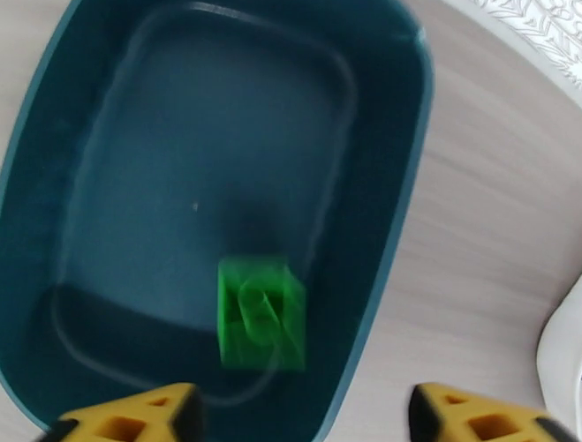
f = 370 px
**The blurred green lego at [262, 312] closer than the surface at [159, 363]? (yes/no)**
yes

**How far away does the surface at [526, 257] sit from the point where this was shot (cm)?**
24.3 centimetres

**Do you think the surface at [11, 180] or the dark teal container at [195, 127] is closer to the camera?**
the surface at [11, 180]

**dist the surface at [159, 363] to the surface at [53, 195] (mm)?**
107 millimetres

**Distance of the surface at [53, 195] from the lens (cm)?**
15.4 centimetres

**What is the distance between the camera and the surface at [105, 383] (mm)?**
169 millimetres

